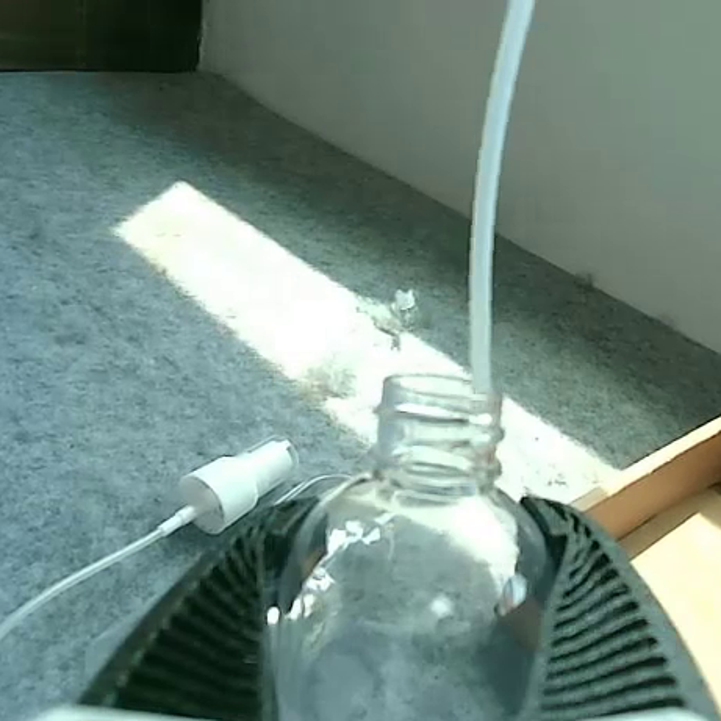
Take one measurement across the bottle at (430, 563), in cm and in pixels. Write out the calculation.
Real size ≈ 3.8 cm
Edge pixels: (286, 563), (546, 563)
Size in pixels = 546 - 286 = 260 px
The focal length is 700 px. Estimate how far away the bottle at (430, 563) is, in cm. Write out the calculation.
Depth = focal length × real size / size in pixels = 700 × 3.8 / 260 = 10.2 cm
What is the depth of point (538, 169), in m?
0.498
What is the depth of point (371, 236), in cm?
47.8
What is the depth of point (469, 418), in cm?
10.1
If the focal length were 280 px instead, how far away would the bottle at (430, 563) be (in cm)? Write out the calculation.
Depth = focal length × real size / size in pixels = 280 × 3.8 / 260 = 4.1 cm
